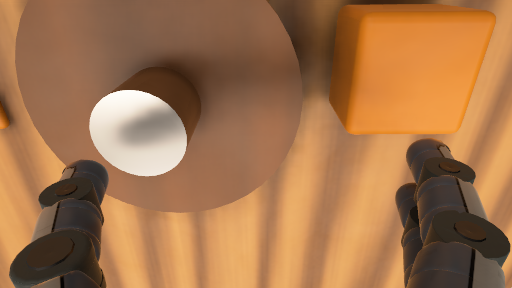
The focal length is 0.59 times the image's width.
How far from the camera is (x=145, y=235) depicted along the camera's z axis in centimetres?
26.0

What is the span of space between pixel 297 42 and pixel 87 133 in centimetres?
13.8

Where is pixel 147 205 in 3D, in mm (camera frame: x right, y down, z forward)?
(-75, 42, 210)

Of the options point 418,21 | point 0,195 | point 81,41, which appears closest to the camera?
point 418,21

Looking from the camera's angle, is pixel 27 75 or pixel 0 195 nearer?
pixel 27 75

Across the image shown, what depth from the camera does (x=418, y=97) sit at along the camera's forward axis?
0.148m

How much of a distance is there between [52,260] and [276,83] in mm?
129

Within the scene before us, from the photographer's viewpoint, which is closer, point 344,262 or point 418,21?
point 418,21

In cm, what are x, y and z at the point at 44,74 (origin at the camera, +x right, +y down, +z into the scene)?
(-11.6, -3.8, 16.7)

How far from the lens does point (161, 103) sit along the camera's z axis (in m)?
0.132

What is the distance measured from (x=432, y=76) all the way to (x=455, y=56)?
1.2 cm

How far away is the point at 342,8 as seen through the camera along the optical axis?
0.168 m

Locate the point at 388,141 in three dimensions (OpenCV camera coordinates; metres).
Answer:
(0.094, -0.002, 0.215)

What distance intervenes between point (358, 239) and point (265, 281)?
0.314 feet

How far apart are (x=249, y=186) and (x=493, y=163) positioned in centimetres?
18.0

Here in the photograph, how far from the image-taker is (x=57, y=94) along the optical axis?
0.566 feet

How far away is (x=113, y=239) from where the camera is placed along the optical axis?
0.262 meters

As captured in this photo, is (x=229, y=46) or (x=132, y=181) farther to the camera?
(x=132, y=181)

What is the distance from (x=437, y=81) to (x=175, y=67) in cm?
13.1

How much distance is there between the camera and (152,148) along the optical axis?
14.3 cm

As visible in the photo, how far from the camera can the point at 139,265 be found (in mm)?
277

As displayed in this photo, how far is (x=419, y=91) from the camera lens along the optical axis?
0.480 feet

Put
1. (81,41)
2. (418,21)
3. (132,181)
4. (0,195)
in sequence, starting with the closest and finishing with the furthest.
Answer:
(418,21) < (81,41) < (132,181) < (0,195)
